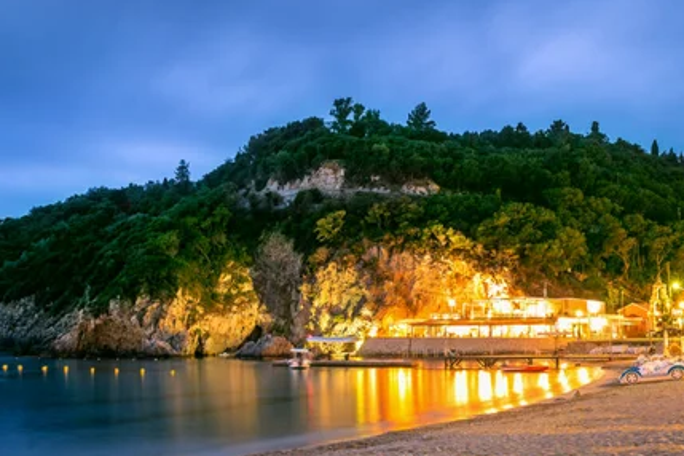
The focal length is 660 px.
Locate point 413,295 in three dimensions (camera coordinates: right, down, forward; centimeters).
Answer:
(845, 803, 7745)

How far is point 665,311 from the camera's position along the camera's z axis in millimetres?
63144

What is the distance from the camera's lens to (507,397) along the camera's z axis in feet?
108

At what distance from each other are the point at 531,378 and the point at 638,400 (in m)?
23.7

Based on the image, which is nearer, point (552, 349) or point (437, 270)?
point (552, 349)

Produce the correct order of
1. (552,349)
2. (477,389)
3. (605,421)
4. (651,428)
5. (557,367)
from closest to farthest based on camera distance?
(651,428) → (605,421) → (477,389) → (557,367) → (552,349)

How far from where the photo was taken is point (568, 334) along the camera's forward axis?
6861 centimetres

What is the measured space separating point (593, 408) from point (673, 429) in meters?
7.39

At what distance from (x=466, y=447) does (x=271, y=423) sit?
644 inches

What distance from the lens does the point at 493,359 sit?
5574 centimetres

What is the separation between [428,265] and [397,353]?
13994 millimetres

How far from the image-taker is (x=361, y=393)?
1566 inches

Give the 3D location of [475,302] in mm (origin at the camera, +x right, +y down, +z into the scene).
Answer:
(15246, 8489, 74767)

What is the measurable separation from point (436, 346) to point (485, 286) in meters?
14.1

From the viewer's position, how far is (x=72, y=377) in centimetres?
5547

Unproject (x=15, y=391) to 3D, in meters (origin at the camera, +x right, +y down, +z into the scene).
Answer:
(-22.38, 11.25, 45.48)

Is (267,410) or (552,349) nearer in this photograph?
(267,410)

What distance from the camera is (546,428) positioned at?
653 inches

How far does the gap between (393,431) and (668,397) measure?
917cm

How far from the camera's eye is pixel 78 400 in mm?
39331

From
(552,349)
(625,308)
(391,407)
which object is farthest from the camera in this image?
(625,308)

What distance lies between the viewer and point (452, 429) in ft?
65.6

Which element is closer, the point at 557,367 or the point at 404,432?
the point at 404,432
